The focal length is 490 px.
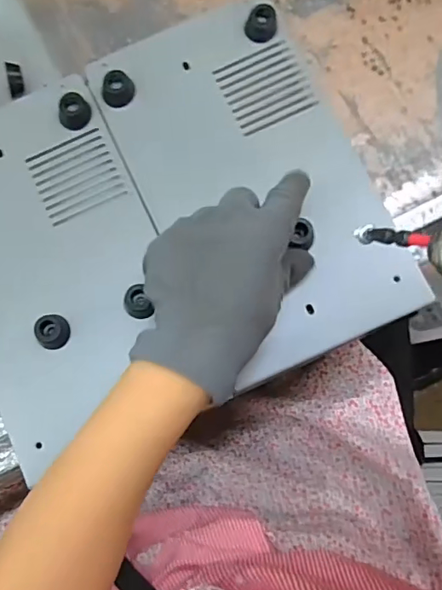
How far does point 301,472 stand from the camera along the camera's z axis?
0.46 m

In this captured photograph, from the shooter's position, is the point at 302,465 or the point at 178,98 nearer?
the point at 178,98

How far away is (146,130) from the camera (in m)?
0.38

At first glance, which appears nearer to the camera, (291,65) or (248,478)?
(291,65)

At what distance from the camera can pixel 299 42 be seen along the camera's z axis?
43.0 cm

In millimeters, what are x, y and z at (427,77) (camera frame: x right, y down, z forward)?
(155, -162, 425)

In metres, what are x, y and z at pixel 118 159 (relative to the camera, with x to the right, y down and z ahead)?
(-0.079, -0.098, 0.379)

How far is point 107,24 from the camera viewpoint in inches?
16.75

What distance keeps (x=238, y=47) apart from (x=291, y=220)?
7.04 inches

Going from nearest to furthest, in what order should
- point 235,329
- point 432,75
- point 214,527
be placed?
point 235,329 → point 214,527 → point 432,75

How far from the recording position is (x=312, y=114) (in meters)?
0.39

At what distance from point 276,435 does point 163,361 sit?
0.27 meters

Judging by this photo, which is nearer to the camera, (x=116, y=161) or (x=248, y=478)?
(x=116, y=161)

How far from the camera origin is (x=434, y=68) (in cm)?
42.7

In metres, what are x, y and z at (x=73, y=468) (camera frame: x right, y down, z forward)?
(-0.084, 0.099, 0.262)

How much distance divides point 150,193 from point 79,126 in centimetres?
7.7

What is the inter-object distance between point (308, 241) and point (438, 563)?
288mm

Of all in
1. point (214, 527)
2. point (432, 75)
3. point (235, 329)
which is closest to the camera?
point (235, 329)

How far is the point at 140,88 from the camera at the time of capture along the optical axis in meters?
0.39

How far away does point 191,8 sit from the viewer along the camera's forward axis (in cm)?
43.2

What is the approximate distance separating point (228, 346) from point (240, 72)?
23.0 cm

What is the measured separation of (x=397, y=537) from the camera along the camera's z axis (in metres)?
0.42

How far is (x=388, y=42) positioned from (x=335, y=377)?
28.9 cm
